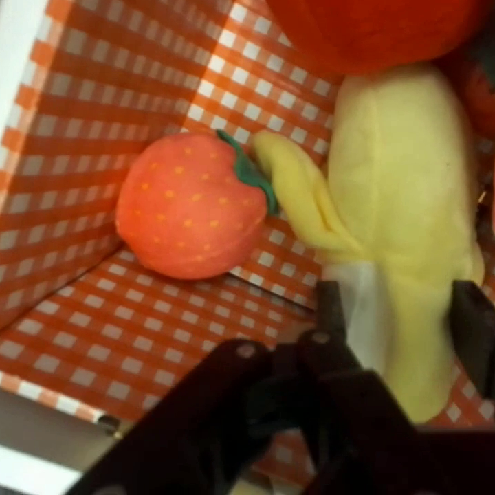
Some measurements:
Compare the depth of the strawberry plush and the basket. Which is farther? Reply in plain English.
The strawberry plush is farther.
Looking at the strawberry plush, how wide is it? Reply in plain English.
roughly 54 mm
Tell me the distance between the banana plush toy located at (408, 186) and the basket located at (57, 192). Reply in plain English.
That's roughly 106 mm.
